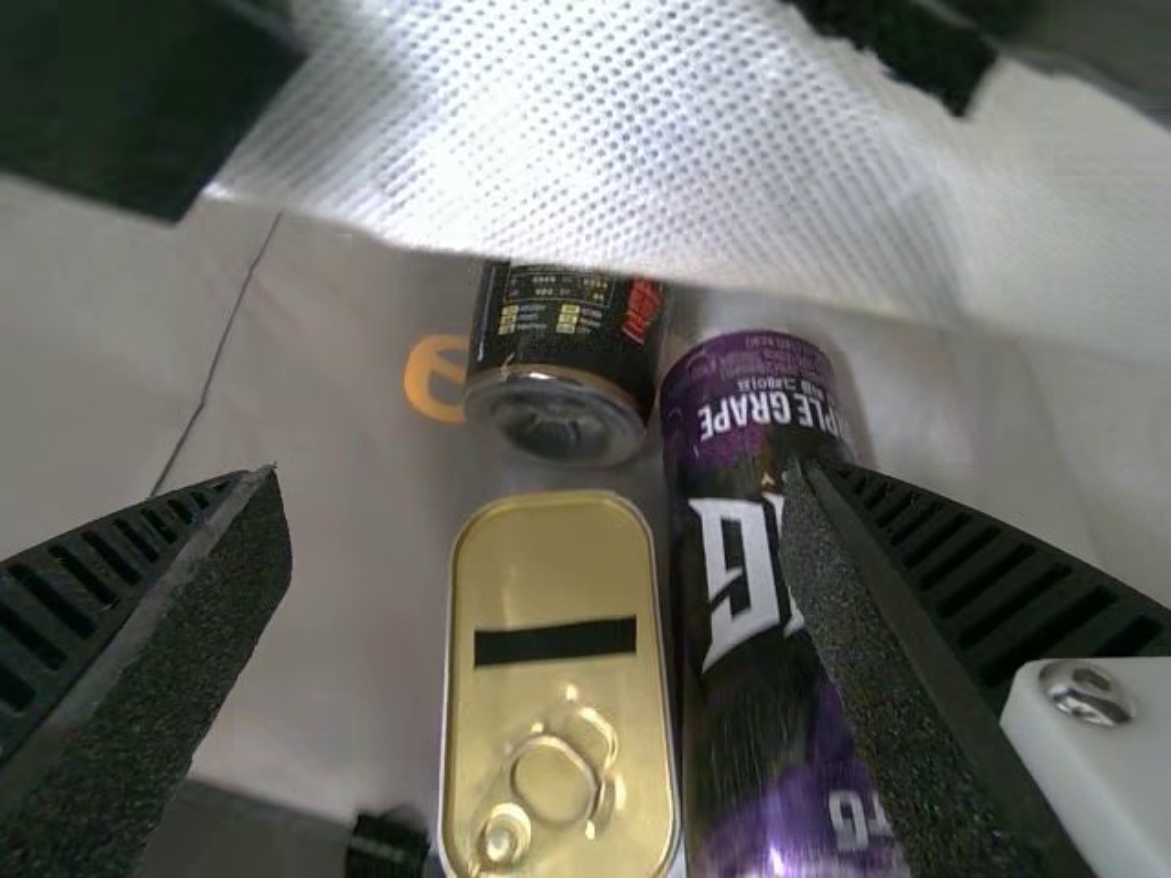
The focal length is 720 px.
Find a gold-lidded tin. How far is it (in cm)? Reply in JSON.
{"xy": [558, 767], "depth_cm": 17.1}
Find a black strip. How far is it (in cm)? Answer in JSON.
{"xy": [591, 639], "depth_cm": 18.5}
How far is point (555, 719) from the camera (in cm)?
17.6
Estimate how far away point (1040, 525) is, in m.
0.228
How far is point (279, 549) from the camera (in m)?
0.113
